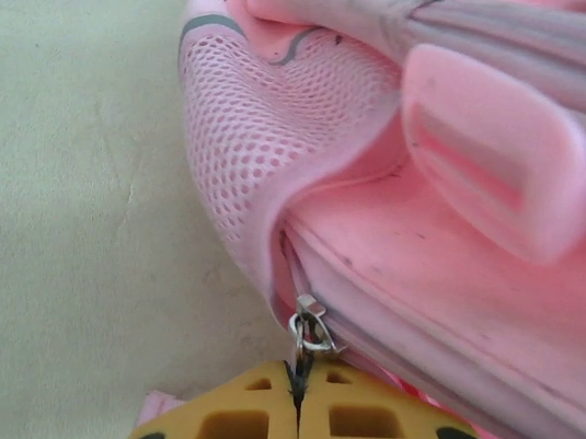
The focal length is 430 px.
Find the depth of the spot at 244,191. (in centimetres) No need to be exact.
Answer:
10
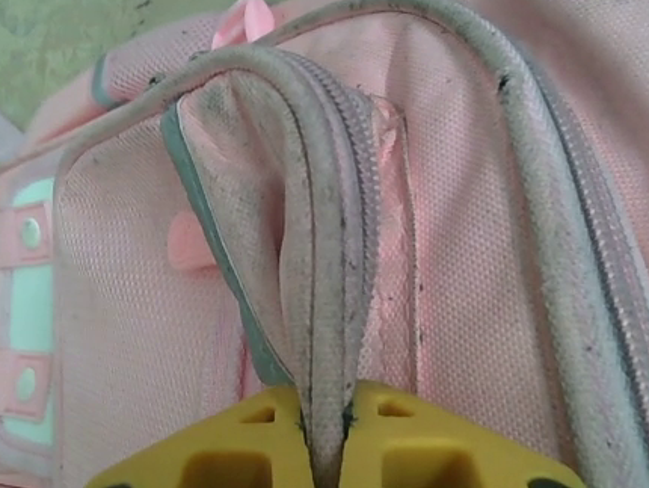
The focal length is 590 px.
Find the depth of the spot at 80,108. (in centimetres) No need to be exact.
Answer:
30
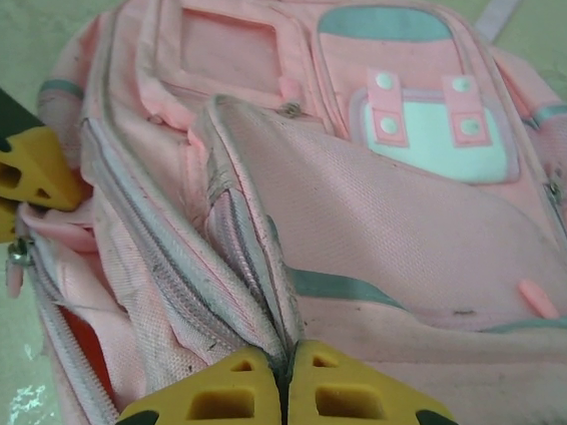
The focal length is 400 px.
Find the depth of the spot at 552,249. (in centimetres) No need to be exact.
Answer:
25
